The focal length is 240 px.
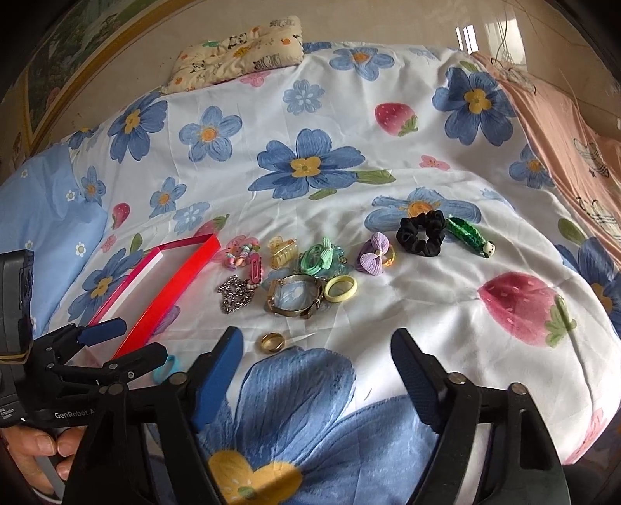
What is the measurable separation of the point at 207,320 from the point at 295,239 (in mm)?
172

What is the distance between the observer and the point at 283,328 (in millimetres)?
232

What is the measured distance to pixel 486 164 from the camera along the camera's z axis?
446 mm

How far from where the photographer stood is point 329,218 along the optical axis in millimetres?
378

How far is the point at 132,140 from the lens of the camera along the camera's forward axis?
0.51 metres

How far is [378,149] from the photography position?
1.764ft

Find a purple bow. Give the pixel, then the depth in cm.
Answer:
(375, 253), 26.9 cm

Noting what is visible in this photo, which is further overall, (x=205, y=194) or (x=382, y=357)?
(x=205, y=194)

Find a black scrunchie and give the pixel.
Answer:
[421, 233]

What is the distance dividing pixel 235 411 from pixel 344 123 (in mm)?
646

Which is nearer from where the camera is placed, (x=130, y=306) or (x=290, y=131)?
(x=130, y=306)

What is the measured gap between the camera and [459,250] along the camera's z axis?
255 mm

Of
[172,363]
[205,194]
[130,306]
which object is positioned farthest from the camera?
[205,194]

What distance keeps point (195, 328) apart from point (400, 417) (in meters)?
0.24

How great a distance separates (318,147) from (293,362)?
55.1 cm

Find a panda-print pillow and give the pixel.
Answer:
[241, 54]

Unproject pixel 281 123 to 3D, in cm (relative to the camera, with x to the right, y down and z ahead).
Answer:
(-8.8, -38.3, 55.6)

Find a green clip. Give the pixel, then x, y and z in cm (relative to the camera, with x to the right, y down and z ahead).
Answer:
[470,235], at (19.9, -3.9, 25.8)

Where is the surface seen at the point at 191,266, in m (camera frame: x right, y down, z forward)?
(-0.191, 0.000, 0.338)

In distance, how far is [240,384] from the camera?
0.17 meters

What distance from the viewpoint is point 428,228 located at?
0.27 m

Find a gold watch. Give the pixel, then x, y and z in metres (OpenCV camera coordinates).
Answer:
[295, 297], at (-0.021, 0.035, 0.265)

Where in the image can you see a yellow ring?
(340, 289)
